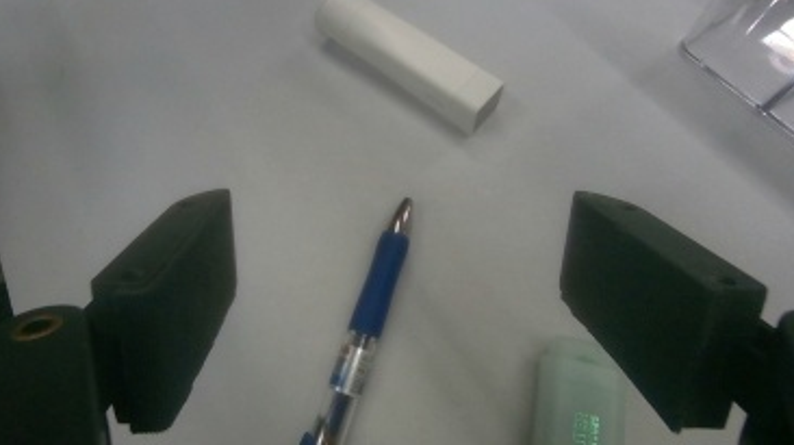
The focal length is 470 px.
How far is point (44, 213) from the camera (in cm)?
20.9
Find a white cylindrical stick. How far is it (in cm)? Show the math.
Position in the image: (408, 55)
Edges: (389, 82), (422, 31)
Size in the image = √((422 − 389)² + (82 − 31)²) = 61 px
Physical size ≈ 2.5 cm
Distance = focal length × physical size / size in the image = 470 × 2.5 / 61 = 19.3 cm
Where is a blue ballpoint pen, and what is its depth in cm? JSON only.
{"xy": [374, 300], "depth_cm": 16.6}
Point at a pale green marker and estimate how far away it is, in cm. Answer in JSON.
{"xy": [575, 398], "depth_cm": 14.1}
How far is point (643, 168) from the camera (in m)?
0.185
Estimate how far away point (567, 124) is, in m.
0.197
